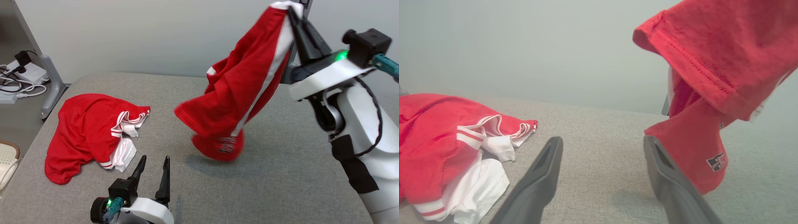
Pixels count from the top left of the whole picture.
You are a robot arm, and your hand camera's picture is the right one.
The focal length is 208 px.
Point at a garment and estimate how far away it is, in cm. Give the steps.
Pixel: (714, 81)
Edges: (681, 2), (784, 80)
Apparent size = √((784 − 681)² + (80 − 2)²) = 129 px
Actual size ≈ 9.0 cm
Distance = focal length × actual size ÷ apparent size = 208 × 9.0 ÷ 129 = 14.5 cm
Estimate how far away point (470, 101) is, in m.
0.33
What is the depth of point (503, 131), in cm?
31.4
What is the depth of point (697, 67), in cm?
14.8
